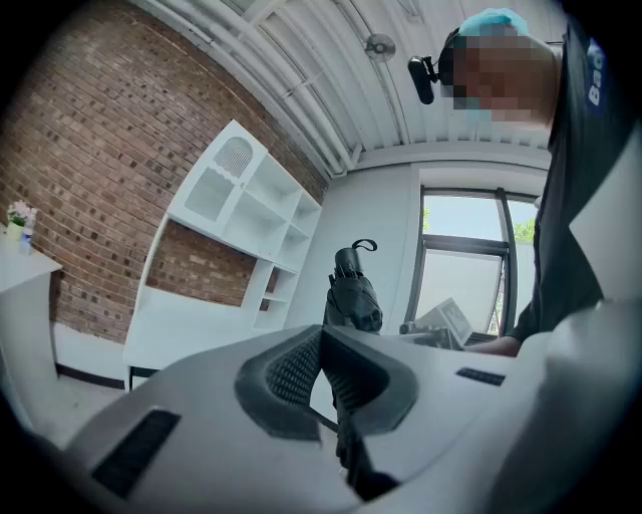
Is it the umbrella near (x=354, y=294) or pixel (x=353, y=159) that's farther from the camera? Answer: It's pixel (x=353, y=159).
